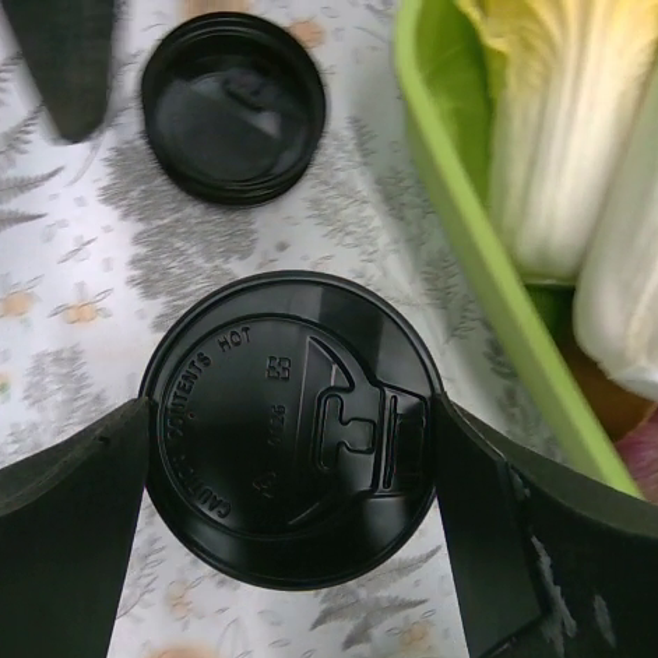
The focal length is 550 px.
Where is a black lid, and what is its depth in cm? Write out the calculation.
Location: (232, 90)
Endpoints: (143, 108), (324, 108)
Apparent size = 324 - 143 = 181 px
Physical size ≈ 9.0 cm
Distance from the camera = focal length · physical size / apparent size = 550 · 9.0 / 181 = 27.3 cm
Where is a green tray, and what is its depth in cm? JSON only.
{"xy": [440, 66], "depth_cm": 30.5}
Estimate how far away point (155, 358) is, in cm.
15.0
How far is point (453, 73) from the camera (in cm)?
31.0
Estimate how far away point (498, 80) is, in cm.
26.2
